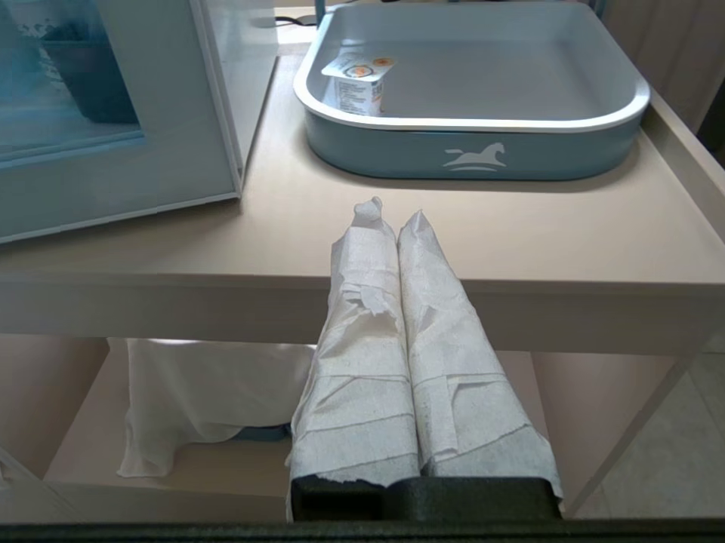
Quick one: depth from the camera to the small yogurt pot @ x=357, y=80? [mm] 477 mm
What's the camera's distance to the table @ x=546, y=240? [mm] 406 mm
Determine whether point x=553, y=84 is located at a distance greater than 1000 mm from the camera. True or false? False
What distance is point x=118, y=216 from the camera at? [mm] 435 mm
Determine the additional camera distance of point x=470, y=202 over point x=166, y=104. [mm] 71 mm
